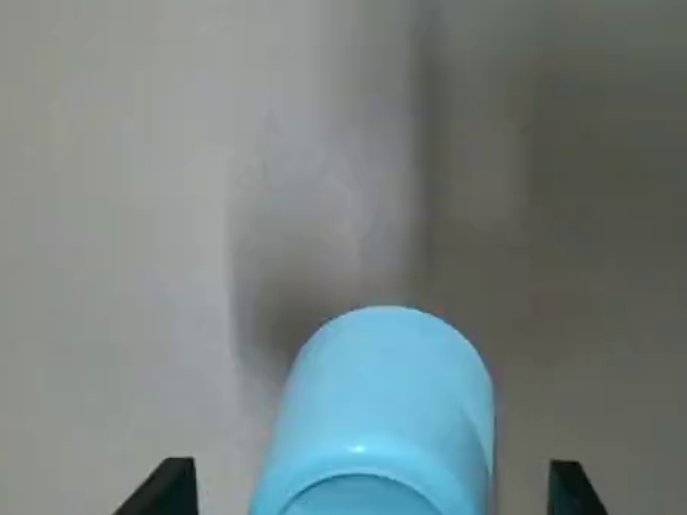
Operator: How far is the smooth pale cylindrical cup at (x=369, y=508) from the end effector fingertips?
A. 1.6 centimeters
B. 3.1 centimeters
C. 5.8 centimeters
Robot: B
